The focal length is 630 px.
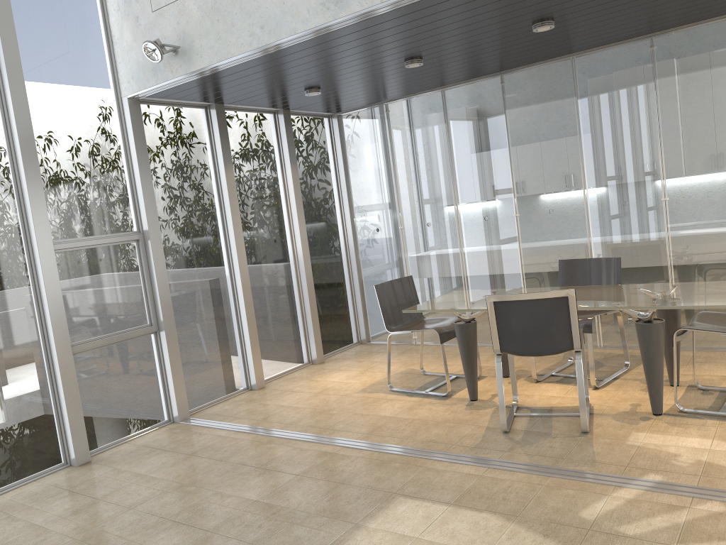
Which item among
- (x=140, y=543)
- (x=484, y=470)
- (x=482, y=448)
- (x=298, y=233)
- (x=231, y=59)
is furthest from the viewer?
(x=298, y=233)

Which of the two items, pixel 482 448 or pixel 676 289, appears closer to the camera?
pixel 482 448

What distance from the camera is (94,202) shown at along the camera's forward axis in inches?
191

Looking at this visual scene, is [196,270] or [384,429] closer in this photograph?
[384,429]

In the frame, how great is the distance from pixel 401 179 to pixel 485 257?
1.26m

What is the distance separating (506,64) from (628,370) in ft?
9.40

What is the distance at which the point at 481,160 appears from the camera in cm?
630

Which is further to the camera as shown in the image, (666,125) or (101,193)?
(666,125)

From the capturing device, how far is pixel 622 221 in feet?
18.4

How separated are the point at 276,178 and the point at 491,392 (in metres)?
3.12

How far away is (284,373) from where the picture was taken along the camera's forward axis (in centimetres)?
646

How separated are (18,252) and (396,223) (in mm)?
3803

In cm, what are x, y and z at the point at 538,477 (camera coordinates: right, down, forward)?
(95, 111, 341)

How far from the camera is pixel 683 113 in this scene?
5195 mm

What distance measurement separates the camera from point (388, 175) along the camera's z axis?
693 centimetres

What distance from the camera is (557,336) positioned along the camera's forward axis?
12.8 feet

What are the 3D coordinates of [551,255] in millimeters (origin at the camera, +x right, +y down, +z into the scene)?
(1811, -160, 6025)

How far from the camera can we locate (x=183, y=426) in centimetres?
517

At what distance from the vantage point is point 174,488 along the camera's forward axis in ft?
12.8

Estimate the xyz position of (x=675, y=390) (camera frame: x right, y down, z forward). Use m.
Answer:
(2.02, 0.76, 4.07)

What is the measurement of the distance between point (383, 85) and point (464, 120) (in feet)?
3.17

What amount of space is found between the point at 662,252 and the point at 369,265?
313cm

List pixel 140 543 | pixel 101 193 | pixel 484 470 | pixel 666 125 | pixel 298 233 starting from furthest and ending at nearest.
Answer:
pixel 298 233
pixel 666 125
pixel 101 193
pixel 484 470
pixel 140 543
